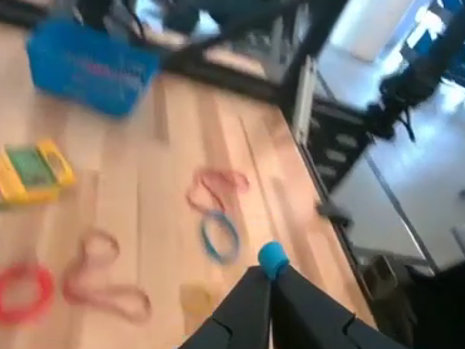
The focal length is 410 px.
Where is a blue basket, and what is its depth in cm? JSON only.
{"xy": [72, 72], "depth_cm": 50.4}
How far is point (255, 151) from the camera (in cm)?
63.9
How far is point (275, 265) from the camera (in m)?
0.10
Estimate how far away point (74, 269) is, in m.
0.36
